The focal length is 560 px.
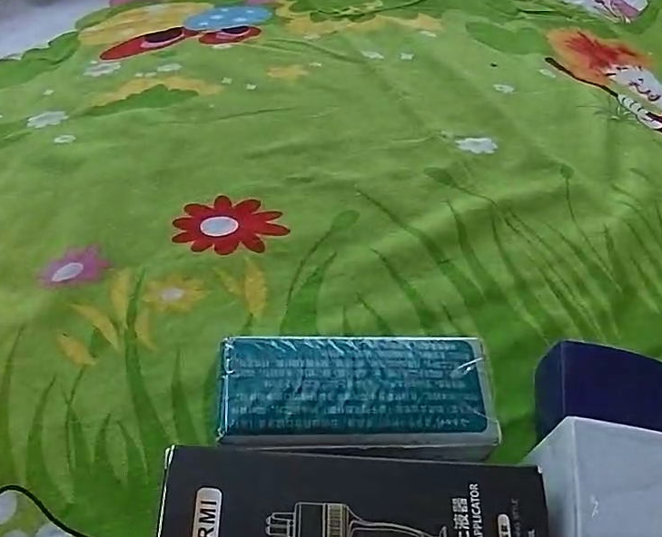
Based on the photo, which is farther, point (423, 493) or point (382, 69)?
point (382, 69)

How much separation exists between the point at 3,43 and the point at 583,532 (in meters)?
0.412

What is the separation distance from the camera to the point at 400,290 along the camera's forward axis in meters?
0.193

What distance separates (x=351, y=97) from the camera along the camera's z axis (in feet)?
0.906

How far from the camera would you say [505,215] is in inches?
8.93

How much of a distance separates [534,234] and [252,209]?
113mm

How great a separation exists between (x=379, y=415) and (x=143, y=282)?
0.098 m

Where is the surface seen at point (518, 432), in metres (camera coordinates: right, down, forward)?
(0.058, 0.048, 0.160)

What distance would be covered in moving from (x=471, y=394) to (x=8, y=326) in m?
0.149

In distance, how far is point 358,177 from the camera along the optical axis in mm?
232

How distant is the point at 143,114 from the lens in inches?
10.00

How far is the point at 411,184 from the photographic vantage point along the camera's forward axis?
0.233 m

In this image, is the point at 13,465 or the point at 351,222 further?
the point at 351,222

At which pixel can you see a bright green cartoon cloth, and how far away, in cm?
(423, 216), 22.1 cm

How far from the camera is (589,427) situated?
0.120m

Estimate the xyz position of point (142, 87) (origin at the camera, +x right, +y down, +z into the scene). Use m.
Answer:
(-0.096, -0.099, 0.273)

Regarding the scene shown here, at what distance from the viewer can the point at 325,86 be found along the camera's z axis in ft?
0.926

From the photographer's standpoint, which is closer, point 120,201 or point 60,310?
point 60,310
